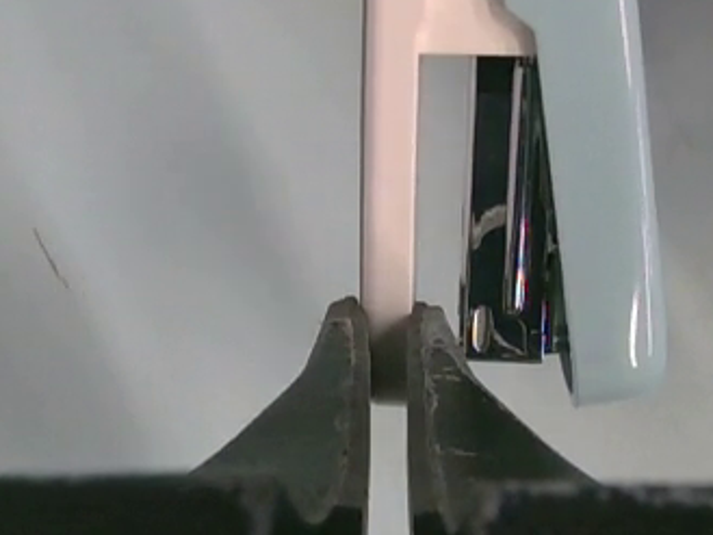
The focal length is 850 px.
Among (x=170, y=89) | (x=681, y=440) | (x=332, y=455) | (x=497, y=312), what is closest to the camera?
(x=332, y=455)

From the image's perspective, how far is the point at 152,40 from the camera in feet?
1.056

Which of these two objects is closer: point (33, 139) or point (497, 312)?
point (497, 312)

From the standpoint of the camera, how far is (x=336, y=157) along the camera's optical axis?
1.028 ft

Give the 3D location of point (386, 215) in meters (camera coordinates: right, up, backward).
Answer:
(0.005, 0.008, -0.134)

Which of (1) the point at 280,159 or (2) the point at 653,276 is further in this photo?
(1) the point at 280,159

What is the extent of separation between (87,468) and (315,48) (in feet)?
0.567

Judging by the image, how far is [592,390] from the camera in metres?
0.139

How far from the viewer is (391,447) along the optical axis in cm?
8.8

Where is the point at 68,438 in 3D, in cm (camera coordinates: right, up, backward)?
(-10.2, -6.0, -30.8)

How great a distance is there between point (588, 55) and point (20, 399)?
0.834 feet

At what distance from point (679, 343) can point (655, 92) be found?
0.094 meters

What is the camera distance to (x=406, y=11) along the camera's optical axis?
0.415 feet

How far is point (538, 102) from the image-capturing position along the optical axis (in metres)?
0.132

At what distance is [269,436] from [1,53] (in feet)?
0.931

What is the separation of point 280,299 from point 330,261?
2.3 cm

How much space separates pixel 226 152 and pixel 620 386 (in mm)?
209

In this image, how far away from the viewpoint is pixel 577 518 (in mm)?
34

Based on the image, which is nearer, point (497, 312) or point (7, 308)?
point (497, 312)

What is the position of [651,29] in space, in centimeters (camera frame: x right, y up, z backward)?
(11.2, 9.1, -31.2)

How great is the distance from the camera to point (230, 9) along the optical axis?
0.321m

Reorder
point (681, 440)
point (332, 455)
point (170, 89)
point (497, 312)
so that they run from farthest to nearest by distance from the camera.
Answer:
1. point (170, 89)
2. point (681, 440)
3. point (497, 312)
4. point (332, 455)

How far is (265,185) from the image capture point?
31.4cm
